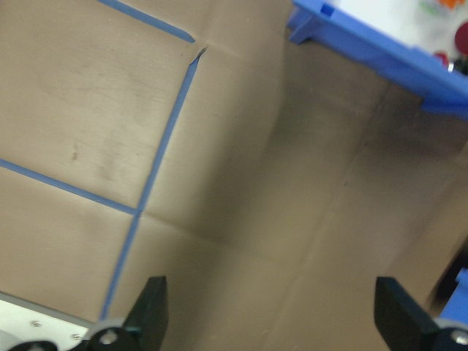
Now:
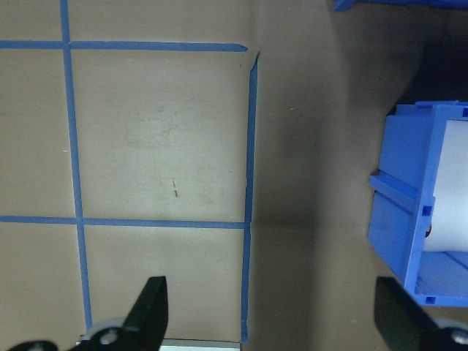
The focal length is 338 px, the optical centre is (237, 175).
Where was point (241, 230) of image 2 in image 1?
[130, 216]
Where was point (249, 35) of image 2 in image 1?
[201, 28]
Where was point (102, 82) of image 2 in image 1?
[33, 12]
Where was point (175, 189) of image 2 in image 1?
[74, 151]
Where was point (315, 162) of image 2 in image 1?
[223, 176]
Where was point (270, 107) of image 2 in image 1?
[198, 107]
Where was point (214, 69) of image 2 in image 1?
[155, 48]
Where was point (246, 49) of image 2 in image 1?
[193, 41]
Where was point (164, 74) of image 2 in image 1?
[101, 31]
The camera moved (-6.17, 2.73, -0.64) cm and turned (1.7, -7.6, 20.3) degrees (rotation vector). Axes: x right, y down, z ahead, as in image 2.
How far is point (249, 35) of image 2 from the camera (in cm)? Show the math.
Same point in image 1: (201, 28)
Lens distortion: small
Without the rotation = (201, 28) rotated by (-1.7, 7.6, -20.3) degrees = (200, 55)
Disparity in x = 200 − 249 = -49 px
Pixels from centre = 200 − 237 = -37 px
Depth = (focal length × move right − pixels from centre × move ahead) ÷ disparity = (338 × (-6.17) − (-37) × (-0.64)) ÷ (-49) = (-2085.46 − 23.68) ÷ (-49) = -2109.14 ÷ (-49) = 43.0 cm
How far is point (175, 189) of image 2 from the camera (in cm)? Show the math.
Same point in image 1: (74, 151)
Lens distortion: small
Without the rotation = (74, 151) rotated by (-1.7, 7.6, -20.3) degrees = (129, 209)
Disparity in x = 129 − 175 = -46 px
Pixels from centre = 129 − 237 = -108 px
Depth = (focal length × move right − pixels from centre × move ahead) ÷ disparity = (338 × (-6.17) − (-108) × (-0.64)) ÷ (-46) = (-2085.46 − 69.12) ÷ (-46) = -2154.58 ÷ (-46) = 46.8 cm
